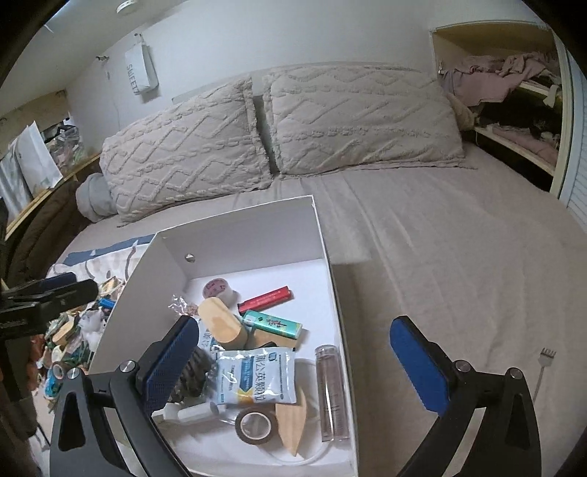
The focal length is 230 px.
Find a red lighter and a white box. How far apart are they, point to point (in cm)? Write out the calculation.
Red lighter: at (266, 298), depth ≈ 30.7 cm
White box: at (269, 238), depth ≈ 33.5 cm
Gap in the image plane ≈ 8.4 cm
Depth gap = 33.5 − 30.7 = 2.8 cm
Straight-line distance = √(gap in the image plane² + depth gap²) = √(8.4² + 2.8²) = 8.9 cm
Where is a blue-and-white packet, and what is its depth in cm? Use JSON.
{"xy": [257, 378], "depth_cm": 20.2}
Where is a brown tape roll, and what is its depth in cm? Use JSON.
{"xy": [255, 426], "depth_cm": 16.5}
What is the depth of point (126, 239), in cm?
61.5
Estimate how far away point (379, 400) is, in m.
0.195
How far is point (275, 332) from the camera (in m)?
0.263
